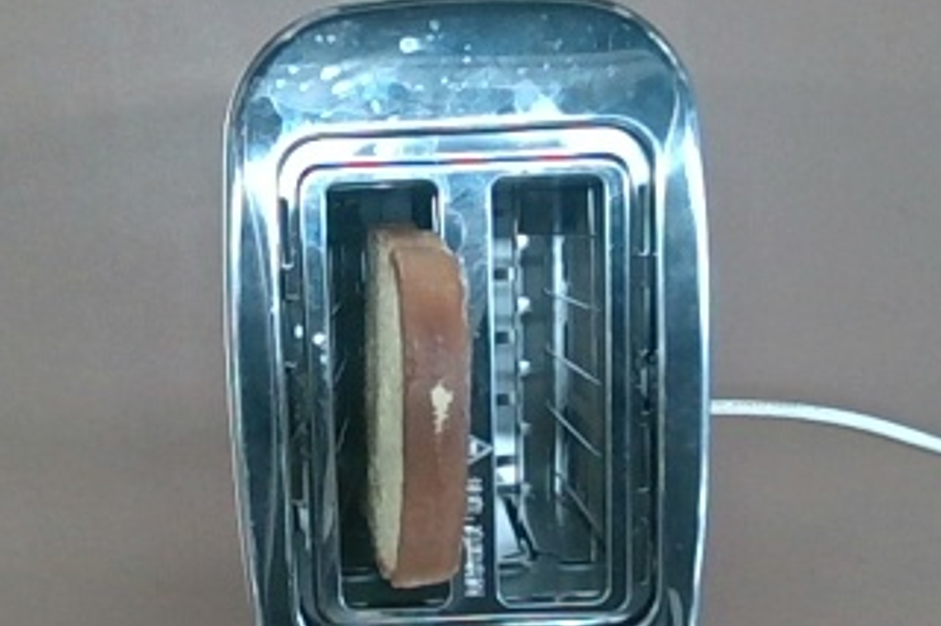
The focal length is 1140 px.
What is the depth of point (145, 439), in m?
0.551
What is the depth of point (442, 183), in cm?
35.8
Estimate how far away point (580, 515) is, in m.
0.429
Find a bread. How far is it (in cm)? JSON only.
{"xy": [416, 280], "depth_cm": 31.7}
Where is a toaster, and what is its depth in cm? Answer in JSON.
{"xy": [516, 124], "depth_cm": 35.1}
